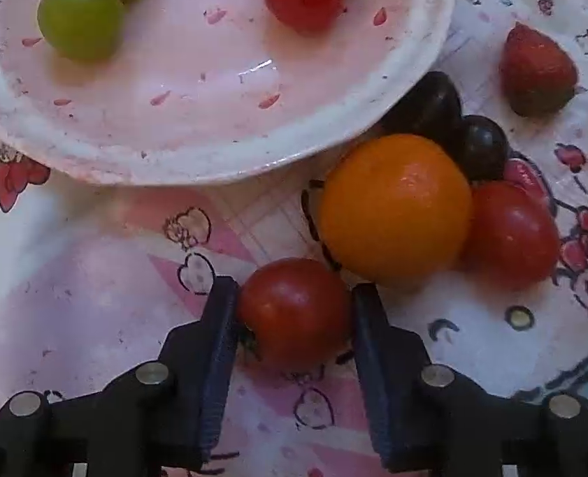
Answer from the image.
### Determine whether the white plate at (429, 29) is positioned at a distance of less than 6 cm from the camera. (Y/N)
N.

### Locate a cherry tomato and estimate the distance from the camera (cm).
(297, 314), 10.8 cm

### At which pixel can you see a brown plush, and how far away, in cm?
No brown plush in view.

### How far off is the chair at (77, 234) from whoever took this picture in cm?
No chair in view.

